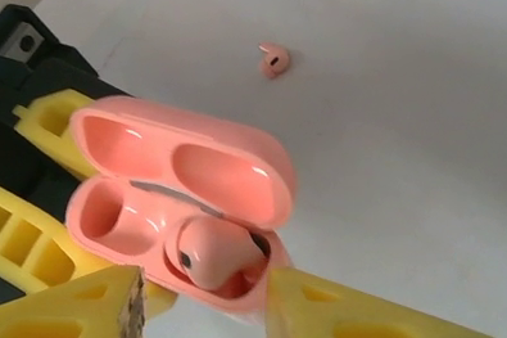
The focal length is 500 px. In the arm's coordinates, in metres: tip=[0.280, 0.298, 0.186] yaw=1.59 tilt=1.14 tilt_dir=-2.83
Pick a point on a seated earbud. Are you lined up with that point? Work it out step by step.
Seated earbud: pixel (220, 253)
Where the gripper would land if lowered vertically: (251, 309)
Offset right in the picture ~ -0.002 m
Offset up in the picture ~ 0.010 m
Picture right, in the arm's axes = (cos(yaw), sin(yaw)) = (cos(1.59), sin(1.59)) = (-0.019, 1.000)
Picture up, in the arm's axes = (-sin(yaw), cos(yaw)) = (-1.000, -0.019)
Move = offset right * picture right + offset up * picture up = -0.002 * (-0.019, 1.000) + 0.010 * (-1.000, -0.019) = (-0.010, -0.002) m
New position = tip + move = (0.280, 0.298) + (-0.010, -0.002) = (0.270, 0.296) m
Length of the move = sqrt((-0.010)**2 + (-0.002)**2) = 0.010 m
Lined up (within 0.02 m)? 0.010 < 0.02, so yes
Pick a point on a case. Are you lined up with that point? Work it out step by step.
Case: pixel (176, 188)
Where the gripper would land if lowered vertically: (251, 309)
Offset right in the picture ~ -0.012 m
Offset up in the picture ~ 0.026 m
Picture right, in the arm's axes = (cos(yaw), sin(yaw)) = (cos(1.59), sin(1.59)) = (-0.019, 1.000)
Picture up, in the arm's axes = (-sin(yaw), cos(yaw)) = (-1.000, -0.019)
Move = offset right * picture right + offset up * picture up = -0.012 * (-0.019, 1.000) + 0.026 * (-1.000, -0.019) = (-0.026, -0.012) m
New position = tip + move = (0.280, 0.298) + (-0.026, -0.012) = (0.254, 0.286) m
Length of the move = sqrt((-0.026)**2 + (-0.012)**2) = 0.029 m
Lined up (within 0.02 m)? 0.029 >= 0.02, so no
